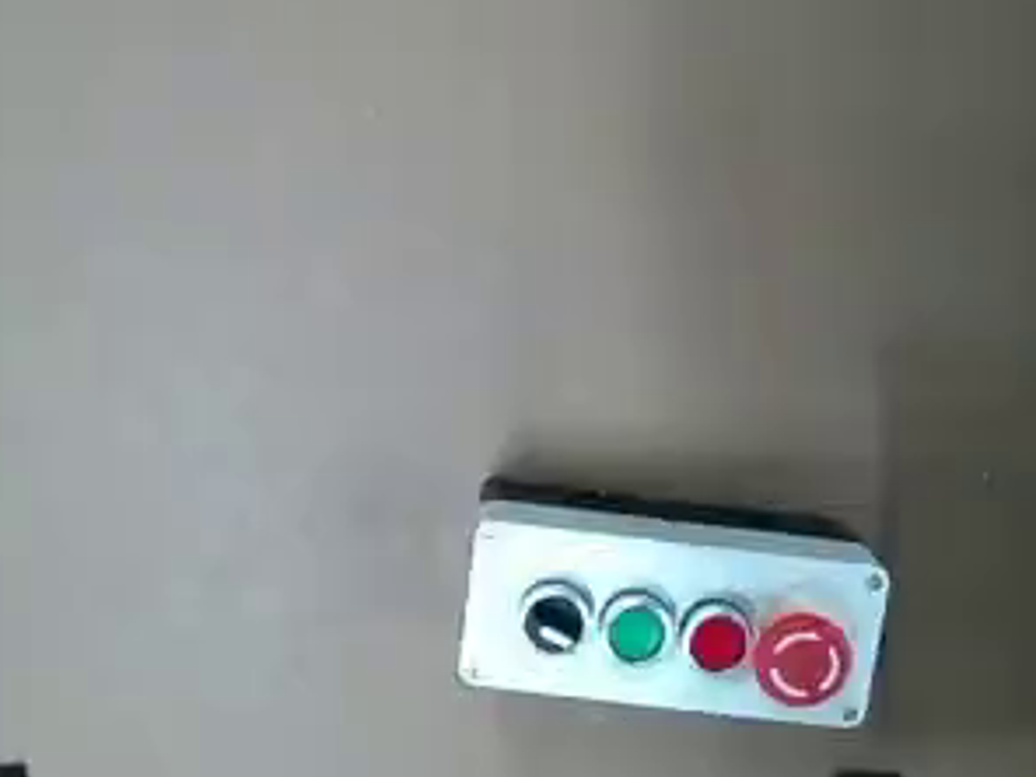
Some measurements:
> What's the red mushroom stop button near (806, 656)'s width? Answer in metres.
0.039 metres
